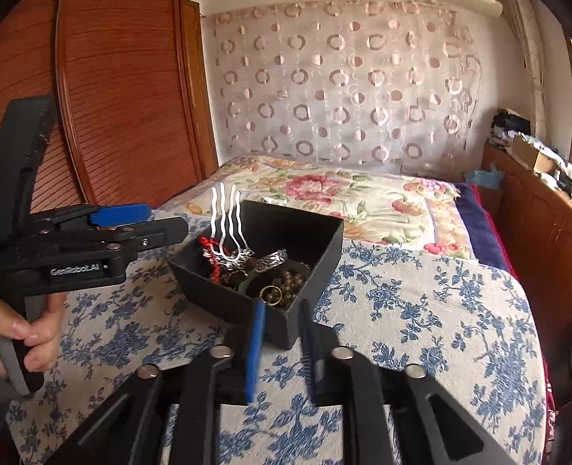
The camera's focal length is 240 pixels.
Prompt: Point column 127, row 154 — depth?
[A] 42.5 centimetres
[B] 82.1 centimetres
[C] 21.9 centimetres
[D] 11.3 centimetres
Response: B

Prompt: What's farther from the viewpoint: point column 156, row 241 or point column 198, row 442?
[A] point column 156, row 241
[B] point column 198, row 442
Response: A

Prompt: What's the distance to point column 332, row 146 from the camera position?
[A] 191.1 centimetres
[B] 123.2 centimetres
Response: A

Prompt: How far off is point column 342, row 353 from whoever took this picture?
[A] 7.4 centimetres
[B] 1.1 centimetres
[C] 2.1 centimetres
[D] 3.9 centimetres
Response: A

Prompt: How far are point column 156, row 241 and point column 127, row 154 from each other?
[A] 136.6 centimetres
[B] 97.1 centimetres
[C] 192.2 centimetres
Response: B

